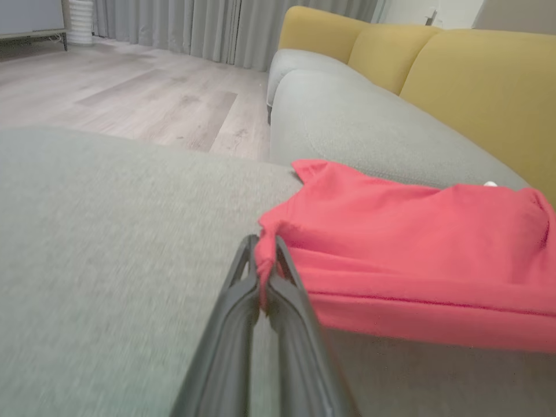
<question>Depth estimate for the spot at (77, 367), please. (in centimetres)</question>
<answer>Roughly 11.3 cm.</answer>
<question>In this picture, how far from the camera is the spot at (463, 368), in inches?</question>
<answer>Roughly 6.1 in.</answer>
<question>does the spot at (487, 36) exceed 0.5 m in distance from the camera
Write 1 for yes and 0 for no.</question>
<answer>1</answer>
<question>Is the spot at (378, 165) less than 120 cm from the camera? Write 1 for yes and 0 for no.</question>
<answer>1</answer>
